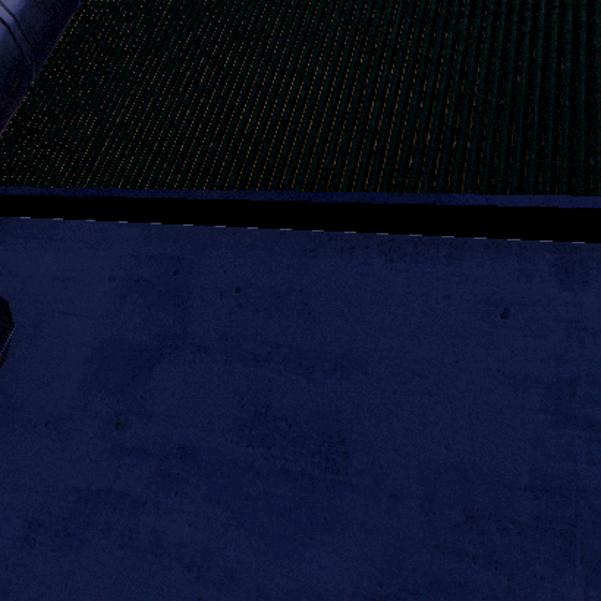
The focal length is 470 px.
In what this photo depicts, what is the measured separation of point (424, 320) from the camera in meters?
2.53

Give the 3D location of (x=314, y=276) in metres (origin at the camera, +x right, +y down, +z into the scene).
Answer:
(0.08, -0.13, 2.84)

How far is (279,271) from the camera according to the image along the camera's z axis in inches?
115

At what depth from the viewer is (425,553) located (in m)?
1.99

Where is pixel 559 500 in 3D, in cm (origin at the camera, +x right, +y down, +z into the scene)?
(111, 87, 198)

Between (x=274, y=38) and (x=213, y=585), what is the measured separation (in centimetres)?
402

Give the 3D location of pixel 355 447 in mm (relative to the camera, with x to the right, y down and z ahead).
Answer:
(271, 740, 2284)

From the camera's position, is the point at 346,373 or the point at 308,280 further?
the point at 308,280

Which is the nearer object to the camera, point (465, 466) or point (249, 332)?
point (465, 466)

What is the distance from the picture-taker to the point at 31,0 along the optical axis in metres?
3.17

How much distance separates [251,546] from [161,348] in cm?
127

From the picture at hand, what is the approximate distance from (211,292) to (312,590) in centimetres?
176

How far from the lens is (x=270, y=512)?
222 cm

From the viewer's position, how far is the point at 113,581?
2226mm

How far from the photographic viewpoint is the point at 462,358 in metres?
2.38

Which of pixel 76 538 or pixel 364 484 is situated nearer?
pixel 364 484

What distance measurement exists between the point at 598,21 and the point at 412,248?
2063 mm

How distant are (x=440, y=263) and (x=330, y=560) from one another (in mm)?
1656

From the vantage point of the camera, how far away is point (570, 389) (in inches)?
86.4

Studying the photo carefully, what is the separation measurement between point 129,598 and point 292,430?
1.14m

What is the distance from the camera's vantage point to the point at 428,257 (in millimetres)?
2717
